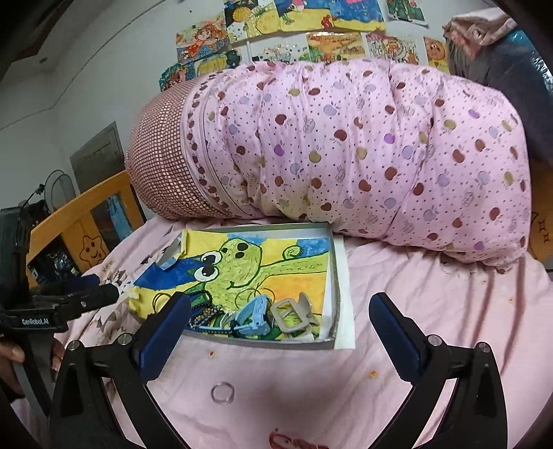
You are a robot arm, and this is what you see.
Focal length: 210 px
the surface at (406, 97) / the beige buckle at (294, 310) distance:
15 inches
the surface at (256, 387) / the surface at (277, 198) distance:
12 inches
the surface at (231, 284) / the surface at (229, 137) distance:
10 inches
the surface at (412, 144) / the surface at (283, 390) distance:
15 inches
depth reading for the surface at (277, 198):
15 inches
